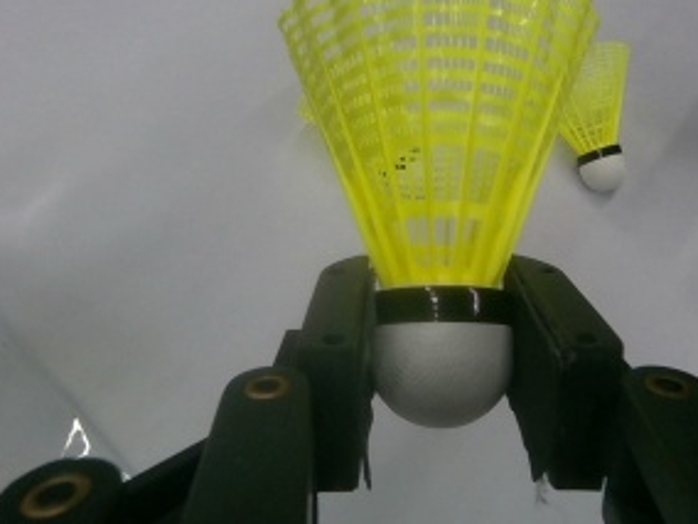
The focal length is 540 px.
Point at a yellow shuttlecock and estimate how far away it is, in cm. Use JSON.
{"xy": [591, 116], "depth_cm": 31.6}
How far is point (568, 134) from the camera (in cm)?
32.7
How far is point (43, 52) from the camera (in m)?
0.301
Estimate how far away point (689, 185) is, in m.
0.354
